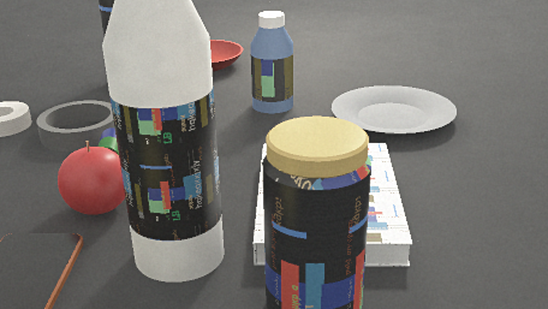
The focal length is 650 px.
Looking at the jar at <315, 221> and the phone at <12, 290>, the camera sits closer to the jar.
The bottle at <272, 65> is at a depth of 79 centimeters.
The spot at <85, 291> lies at roughly 51 centimeters from the camera.
The spot at <156, 251> is at a depth of 50 centimeters.
Of the pair the spot at <61, 167> and the spot at <298, 58>, the one farther out is the spot at <298, 58>.
The camera is separated from the spot at <411, 185> by 65 centimeters.
